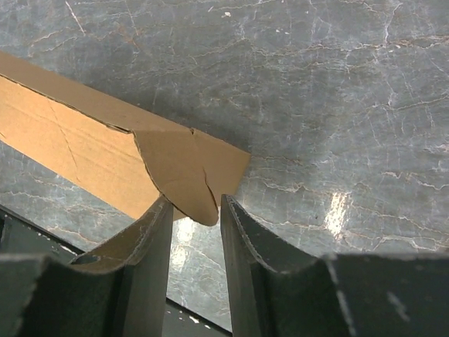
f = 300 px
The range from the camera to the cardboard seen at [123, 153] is 17.6 cm.
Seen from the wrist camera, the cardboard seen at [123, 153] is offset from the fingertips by 4.3 cm left.
